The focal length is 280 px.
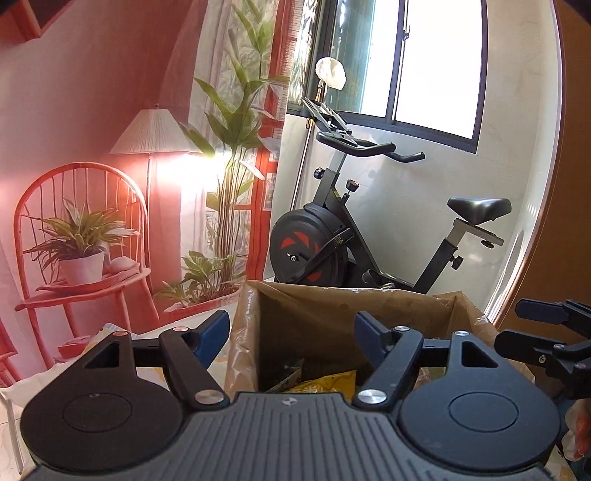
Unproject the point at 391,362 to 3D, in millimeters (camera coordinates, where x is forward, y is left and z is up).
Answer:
(75, -30, -34)

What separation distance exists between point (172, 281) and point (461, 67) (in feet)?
5.241

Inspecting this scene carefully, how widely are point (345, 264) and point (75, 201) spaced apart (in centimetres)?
103.6

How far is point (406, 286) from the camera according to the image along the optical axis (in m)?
1.026

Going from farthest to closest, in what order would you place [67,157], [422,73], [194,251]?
[422,73]
[194,251]
[67,157]

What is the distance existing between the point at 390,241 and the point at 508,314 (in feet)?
2.771

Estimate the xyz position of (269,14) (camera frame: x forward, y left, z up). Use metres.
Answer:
(0.673, 0.071, 0.790)

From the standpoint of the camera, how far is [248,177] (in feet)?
3.026

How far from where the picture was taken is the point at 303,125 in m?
1.428

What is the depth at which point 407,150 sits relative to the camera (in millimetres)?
1152

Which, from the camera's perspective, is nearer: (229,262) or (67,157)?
(67,157)

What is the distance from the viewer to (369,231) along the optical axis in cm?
139.7

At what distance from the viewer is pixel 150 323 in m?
0.825

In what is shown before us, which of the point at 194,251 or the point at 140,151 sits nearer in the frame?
the point at 140,151

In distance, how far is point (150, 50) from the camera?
0.493 meters

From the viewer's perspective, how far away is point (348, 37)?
1.339m

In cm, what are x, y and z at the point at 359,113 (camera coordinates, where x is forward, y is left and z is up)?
(142.3, -39.6, 78.7)

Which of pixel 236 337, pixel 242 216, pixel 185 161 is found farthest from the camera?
pixel 242 216

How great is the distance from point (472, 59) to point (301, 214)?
120.3cm

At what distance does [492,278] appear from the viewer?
98.6 cm

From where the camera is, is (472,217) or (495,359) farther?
(472,217)

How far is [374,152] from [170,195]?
0.631 m

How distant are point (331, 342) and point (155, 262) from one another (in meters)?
0.649
